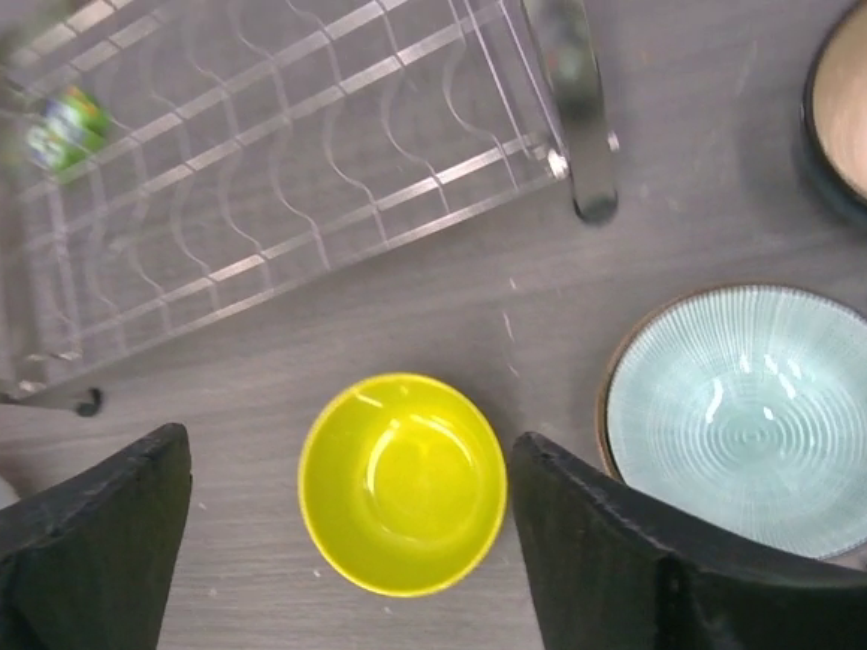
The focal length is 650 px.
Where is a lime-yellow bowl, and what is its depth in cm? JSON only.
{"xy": [402, 463], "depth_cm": 37.3}
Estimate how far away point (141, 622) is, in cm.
11.6
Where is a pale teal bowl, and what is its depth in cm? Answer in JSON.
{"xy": [767, 429], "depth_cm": 28.9}
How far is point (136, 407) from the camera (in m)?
0.471
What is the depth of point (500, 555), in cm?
35.8
